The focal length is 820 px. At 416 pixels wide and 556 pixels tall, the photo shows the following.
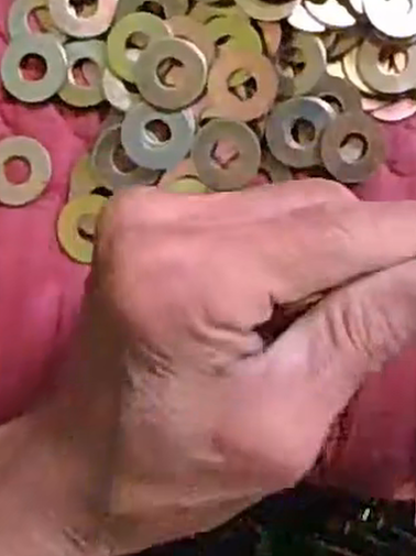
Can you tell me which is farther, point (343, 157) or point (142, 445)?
point (343, 157)

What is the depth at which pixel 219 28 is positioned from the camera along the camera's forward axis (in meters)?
0.279

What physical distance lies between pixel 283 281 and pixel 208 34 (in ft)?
0.423

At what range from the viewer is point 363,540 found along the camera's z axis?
61.3 centimetres

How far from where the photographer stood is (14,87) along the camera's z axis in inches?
11.52

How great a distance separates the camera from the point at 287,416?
190 mm

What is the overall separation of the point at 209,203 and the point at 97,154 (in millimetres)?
101

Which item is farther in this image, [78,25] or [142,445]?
[78,25]

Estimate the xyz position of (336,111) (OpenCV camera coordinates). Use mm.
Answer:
(46, -59, 285)

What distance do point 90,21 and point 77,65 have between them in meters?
0.017

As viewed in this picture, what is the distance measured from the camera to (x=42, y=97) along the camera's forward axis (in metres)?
0.293

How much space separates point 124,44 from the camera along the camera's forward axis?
0.286 meters

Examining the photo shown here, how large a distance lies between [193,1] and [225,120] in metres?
0.043

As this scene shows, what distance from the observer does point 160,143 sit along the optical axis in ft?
0.942

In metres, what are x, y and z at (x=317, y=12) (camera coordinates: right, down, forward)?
(0.038, -0.092, 0.275)

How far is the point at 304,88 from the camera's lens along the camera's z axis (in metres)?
0.286

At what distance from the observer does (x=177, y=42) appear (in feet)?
0.922

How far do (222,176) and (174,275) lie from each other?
0.393 feet

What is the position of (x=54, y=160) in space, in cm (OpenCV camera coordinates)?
(-5.6, -4.3, 29.6)

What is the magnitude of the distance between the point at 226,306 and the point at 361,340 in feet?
0.119

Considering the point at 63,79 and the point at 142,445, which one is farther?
the point at 63,79
